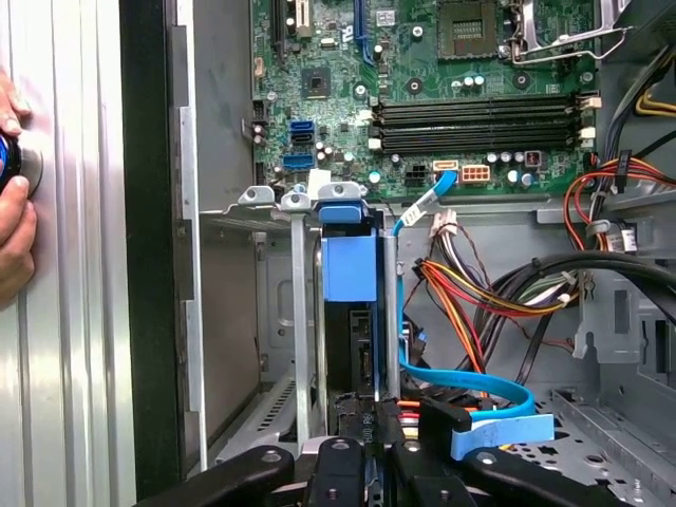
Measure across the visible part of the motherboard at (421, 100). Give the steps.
Real size ≈ 23.8 cm
Endpoints: (254, 100), (599, 100)
Size in pixels = 599 − 254 = 345 px
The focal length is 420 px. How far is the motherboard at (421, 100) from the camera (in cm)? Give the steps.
Distance from the camera = focal length × real size / size in pixels = 420 × 23.8 / 345 = 29.0 cm
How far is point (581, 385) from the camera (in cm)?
30.7
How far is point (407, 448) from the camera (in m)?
0.115
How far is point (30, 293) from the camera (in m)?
0.355
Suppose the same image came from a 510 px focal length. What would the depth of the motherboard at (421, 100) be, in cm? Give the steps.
Distance from the camera = focal length × real size / size in pixels = 510 × 23.8 / 345 = 35.2 cm
